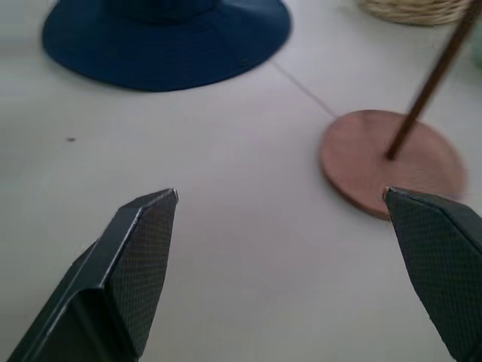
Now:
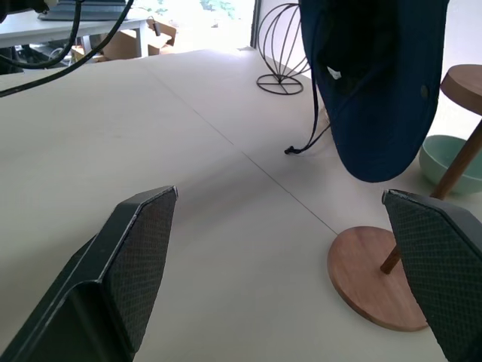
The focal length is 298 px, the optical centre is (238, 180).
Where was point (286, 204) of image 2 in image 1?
[280, 87]
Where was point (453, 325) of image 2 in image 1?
on the gripper
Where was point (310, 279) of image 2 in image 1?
[294, 164]
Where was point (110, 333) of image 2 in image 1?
on the gripper
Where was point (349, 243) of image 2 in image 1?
[350, 127]
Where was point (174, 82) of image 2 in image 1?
out of view
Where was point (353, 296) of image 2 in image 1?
[342, 182]
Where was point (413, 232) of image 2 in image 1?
on the gripper
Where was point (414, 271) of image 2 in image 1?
on the gripper
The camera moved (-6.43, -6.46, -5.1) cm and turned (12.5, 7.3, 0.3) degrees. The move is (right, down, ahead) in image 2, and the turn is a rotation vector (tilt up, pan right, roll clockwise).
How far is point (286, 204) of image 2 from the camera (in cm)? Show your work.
Match in image 1: (280, 87)
Lens distortion: small
Without the rotation = (280, 87) rotated by (-12.5, -7.3, -0.3) degrees = (240, 155)
Parallax in y = 155 - 204 = -49 px
Pixels from centre = 155 - 180 = -25 px
Depth = (focal length * move down - pixels from centre * move ahead) / parallax = (298 * (-6.46) - (-25) * (-5.1)) / (-49) = (-1925.08 - 127.5) / (-49) = -2052.58 / (-49) = 41.9 cm
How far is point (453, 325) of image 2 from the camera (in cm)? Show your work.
Match in image 1: it moves with the camera, so can't triangulate
Estimated depth ≈ 6.8 cm
